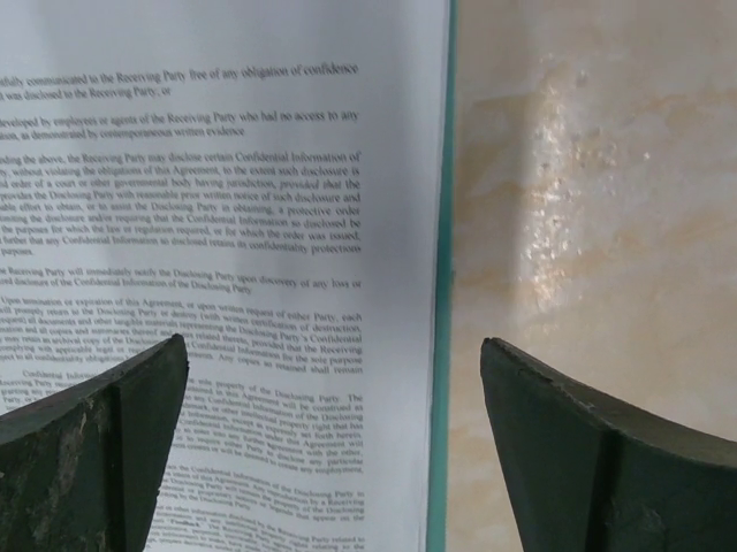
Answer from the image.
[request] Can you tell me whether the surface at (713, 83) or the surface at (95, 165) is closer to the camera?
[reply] Looking at the surface at (713, 83) and the surface at (95, 165), what sits nearer the lens is the surface at (713, 83).
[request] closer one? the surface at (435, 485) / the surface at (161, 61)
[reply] Of the surface at (435, 485) and the surface at (161, 61), the camera is closer to the surface at (161, 61).
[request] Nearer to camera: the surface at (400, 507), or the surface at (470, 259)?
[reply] Checking the surface at (400, 507) against the surface at (470, 259), the one with less depth is the surface at (470, 259).
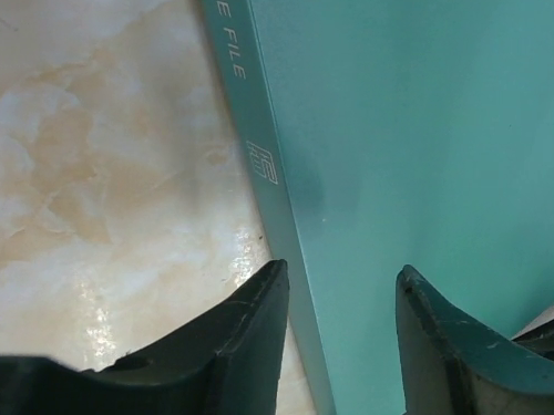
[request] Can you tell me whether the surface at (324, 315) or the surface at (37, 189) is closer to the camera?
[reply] Looking at the surface at (324, 315) and the surface at (37, 189), what sits nearer the lens is the surface at (37, 189).
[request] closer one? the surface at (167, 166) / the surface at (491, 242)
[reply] Of the surface at (167, 166) and the surface at (491, 242), the camera is closer to the surface at (167, 166).
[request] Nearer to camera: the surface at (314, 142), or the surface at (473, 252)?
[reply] Checking the surface at (314, 142) against the surface at (473, 252), the one with less depth is the surface at (314, 142).
